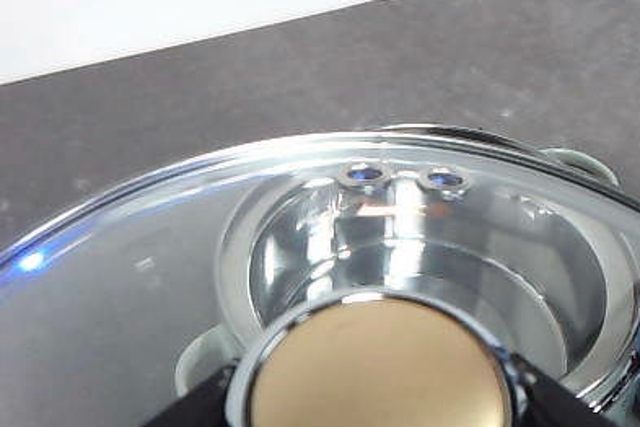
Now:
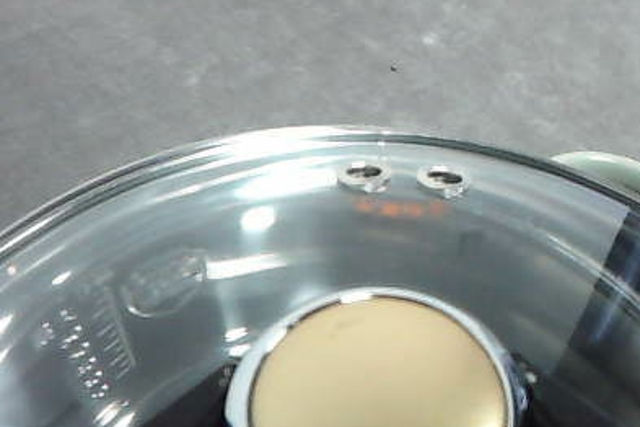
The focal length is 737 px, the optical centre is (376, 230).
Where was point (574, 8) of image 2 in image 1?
[607, 100]
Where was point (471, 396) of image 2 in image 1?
moved
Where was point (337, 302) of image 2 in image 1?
moved
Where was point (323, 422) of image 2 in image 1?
moved
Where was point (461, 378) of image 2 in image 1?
moved
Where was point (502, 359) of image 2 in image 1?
moved
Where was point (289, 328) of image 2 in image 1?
moved
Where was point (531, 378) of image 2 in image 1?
on the gripper
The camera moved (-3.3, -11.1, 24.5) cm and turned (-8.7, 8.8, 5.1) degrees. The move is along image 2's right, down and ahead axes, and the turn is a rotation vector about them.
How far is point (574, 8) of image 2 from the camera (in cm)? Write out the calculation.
In image 1: (607, 100)
Lens distortion: small
Corrected for the turn = (607, 100) rotated by (8.7, -8.8, -5.1) degrees = (477, -28)
Shift in x = 477 - 574 = -97 px
Pixels from centre = 477 - 376 = 101 px
Depth = (focal length * move right - pixels from centre * move ahead) / shift = (737 * (-3.3) - 101 * 24.5) / (-97) = (-2432.1 - 2474.5) / (-97) = -4906.6 / (-97) = 50.6 cm
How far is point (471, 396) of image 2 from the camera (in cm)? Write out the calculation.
In image 1: it moved, so can't triangulate
Estimated depth: about 10.2 cm
